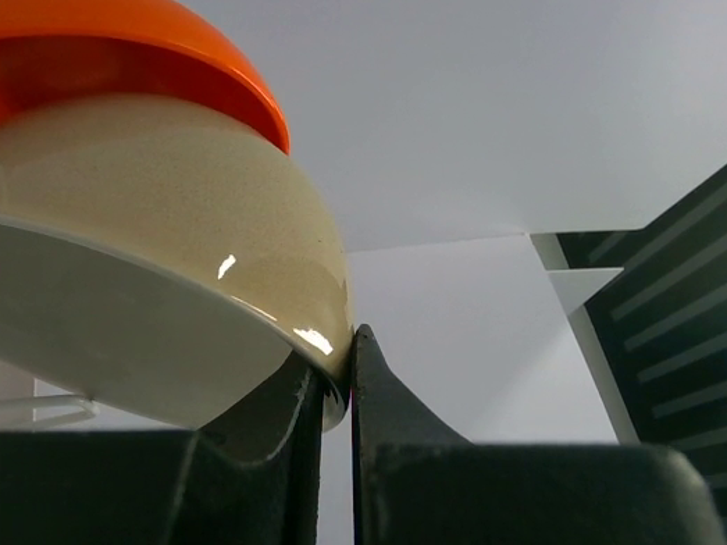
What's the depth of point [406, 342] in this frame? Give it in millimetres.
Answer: Looks like 908 millimetres.
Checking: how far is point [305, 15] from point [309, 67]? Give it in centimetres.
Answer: Approximately 6.5 centimetres.
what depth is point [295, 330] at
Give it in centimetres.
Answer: Its depth is about 10.7 centimetres.
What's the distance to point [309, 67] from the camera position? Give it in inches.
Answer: That's 21.9 inches.
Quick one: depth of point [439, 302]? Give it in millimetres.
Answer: Estimated at 951 millimetres.
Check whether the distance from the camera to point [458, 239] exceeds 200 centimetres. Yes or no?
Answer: no
